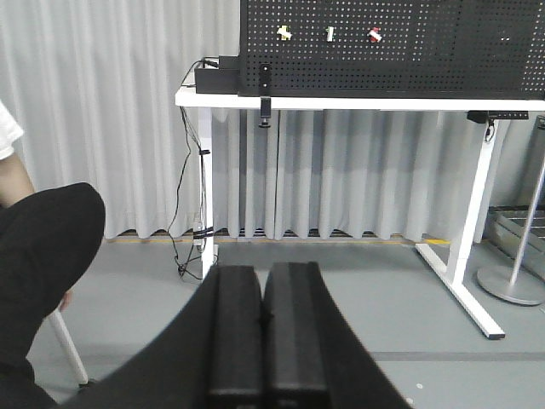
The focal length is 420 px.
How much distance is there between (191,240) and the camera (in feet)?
6.933

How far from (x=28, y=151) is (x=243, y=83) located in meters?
1.259

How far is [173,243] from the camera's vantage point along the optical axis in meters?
2.046

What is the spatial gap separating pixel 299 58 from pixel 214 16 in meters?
0.802

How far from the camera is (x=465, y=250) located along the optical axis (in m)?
1.720

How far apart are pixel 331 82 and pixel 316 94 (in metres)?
0.054

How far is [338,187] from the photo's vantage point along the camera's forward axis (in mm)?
2105

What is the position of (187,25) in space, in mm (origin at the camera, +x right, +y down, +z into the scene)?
(-322, -691, 1807)

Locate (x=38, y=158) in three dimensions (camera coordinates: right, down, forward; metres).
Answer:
(-1.035, -0.126, 1.948)

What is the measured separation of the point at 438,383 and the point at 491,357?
0.838 feet

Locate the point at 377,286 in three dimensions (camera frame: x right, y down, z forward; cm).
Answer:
(48.9, 42.9, 179.2)

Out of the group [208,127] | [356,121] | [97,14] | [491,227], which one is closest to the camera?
[208,127]

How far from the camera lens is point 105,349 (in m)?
1.396

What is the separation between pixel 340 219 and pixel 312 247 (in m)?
0.220

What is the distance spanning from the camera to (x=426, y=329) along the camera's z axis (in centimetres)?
154.3

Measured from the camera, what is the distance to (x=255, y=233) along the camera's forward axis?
7.052 feet

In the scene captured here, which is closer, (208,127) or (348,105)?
(348,105)

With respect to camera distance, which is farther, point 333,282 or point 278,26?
point 333,282

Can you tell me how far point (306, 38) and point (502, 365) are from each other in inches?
47.82

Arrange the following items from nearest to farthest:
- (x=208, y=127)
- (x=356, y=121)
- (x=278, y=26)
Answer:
(x=278, y=26) → (x=208, y=127) → (x=356, y=121)

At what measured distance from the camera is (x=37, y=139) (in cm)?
192.0

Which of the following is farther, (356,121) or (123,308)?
(356,121)

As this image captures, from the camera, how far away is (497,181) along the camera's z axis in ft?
7.444
